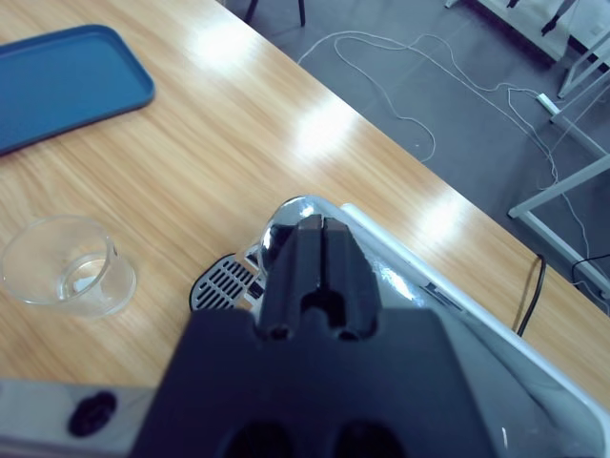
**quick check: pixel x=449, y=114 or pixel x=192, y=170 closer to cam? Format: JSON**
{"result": "pixel x=192, y=170"}

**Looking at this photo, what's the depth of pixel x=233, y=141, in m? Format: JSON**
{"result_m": 0.397}

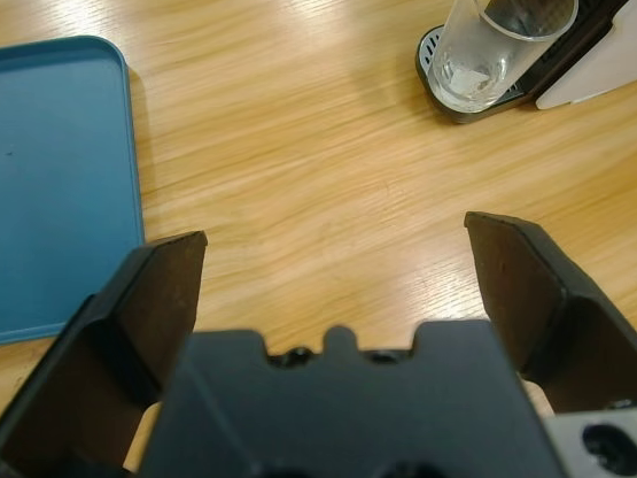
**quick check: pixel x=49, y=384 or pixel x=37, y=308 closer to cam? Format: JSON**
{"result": "pixel x=49, y=384"}

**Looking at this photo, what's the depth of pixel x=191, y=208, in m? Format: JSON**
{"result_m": 0.277}

